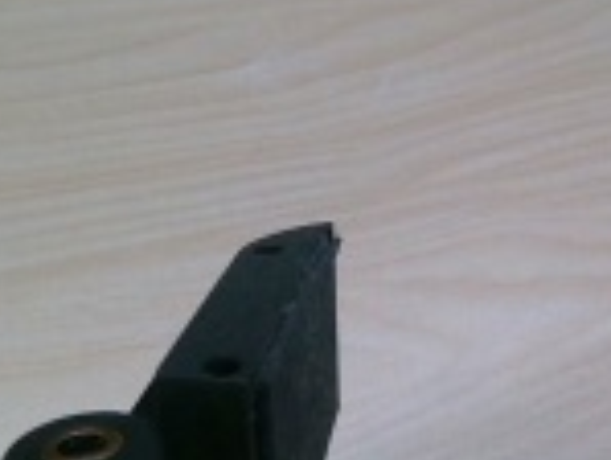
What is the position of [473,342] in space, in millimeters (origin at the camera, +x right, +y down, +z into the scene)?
(45, 30, 232)

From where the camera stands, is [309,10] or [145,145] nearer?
[145,145]

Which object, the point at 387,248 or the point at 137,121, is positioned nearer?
the point at 387,248

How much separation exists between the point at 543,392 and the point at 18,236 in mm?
142

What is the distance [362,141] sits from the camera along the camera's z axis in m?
0.28

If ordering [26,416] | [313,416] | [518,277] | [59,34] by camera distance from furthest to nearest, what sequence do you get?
[59,34]
[518,277]
[26,416]
[313,416]

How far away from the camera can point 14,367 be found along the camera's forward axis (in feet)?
0.73

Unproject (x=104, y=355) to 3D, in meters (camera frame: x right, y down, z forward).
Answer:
(-0.047, 0.031, 0.226)

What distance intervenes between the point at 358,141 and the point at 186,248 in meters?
0.07

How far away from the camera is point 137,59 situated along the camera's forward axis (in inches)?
11.79

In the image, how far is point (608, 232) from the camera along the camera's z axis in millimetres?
261

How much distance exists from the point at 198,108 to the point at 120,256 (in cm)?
6.1

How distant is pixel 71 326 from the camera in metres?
0.23

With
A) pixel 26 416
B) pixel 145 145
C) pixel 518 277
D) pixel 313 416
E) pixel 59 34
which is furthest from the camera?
pixel 59 34

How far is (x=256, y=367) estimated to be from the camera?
80 mm

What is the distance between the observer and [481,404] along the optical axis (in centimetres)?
22.0

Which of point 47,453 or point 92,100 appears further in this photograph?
point 92,100

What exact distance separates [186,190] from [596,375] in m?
0.12

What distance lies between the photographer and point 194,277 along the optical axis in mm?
243

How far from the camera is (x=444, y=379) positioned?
8.83 inches

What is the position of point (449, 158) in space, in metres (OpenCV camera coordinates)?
(0.045, -0.022, 0.279)

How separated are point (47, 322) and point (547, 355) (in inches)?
4.99
